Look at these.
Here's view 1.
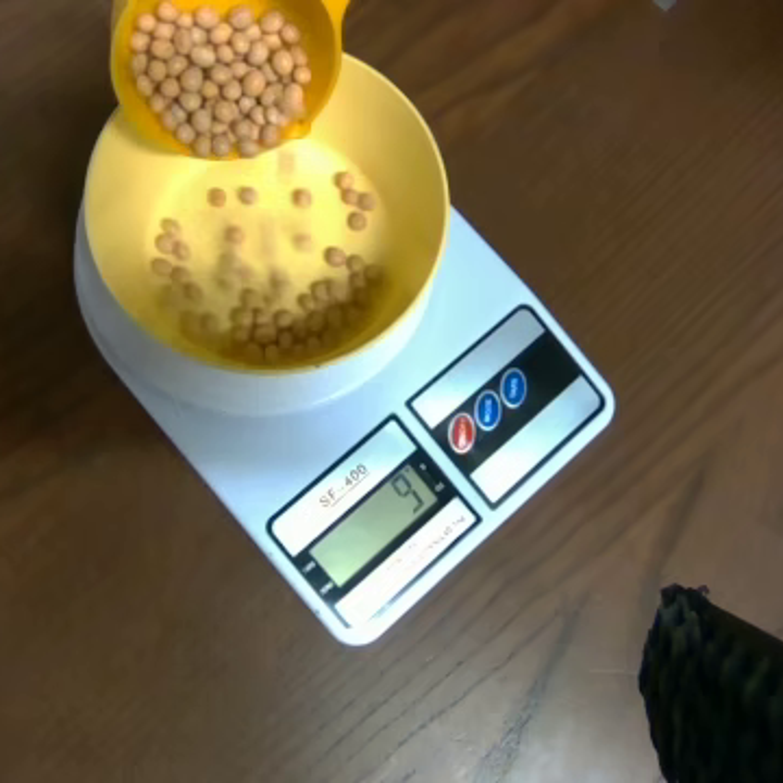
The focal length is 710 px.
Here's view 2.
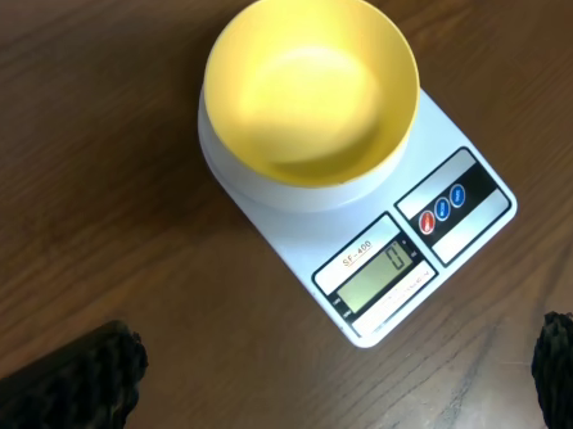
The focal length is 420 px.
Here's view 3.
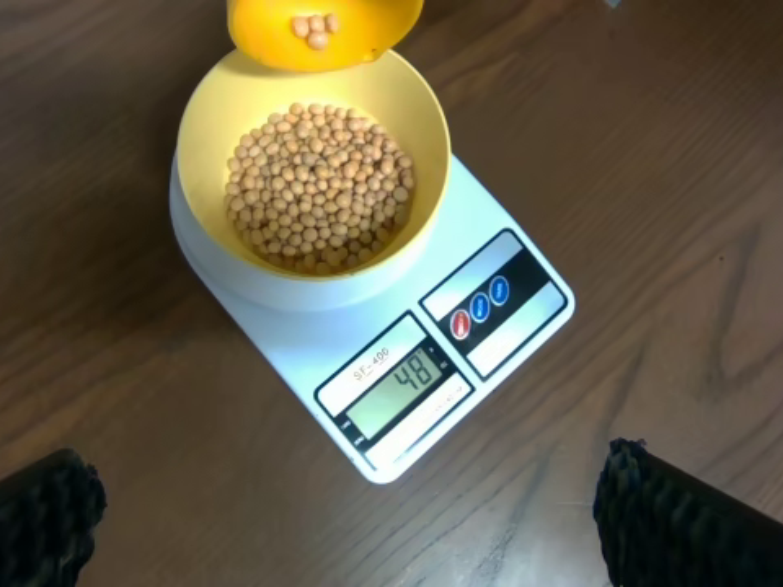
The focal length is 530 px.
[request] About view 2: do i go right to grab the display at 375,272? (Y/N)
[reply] Y
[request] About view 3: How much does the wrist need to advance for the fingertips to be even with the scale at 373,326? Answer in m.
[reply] 0.171 meters
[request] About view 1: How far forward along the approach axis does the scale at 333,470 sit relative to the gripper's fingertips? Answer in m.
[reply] 0.163 meters
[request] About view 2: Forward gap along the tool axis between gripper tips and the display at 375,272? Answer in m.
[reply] 0.155 meters
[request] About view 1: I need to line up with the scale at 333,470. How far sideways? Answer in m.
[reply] 0.007 meters to the right
